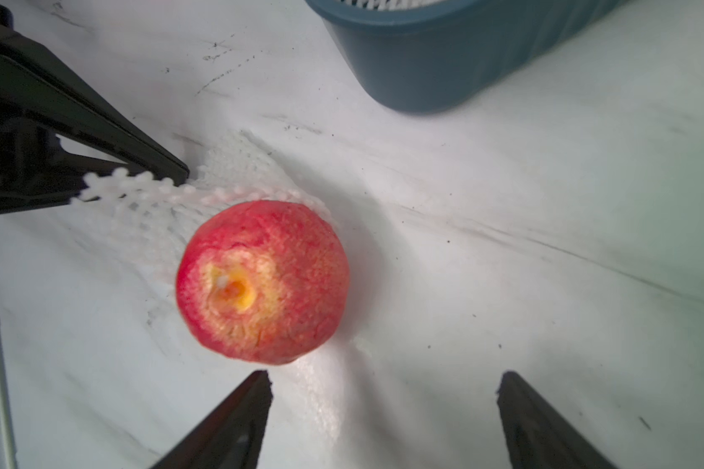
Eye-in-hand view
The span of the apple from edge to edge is 6 cm.
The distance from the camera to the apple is 9 cm.
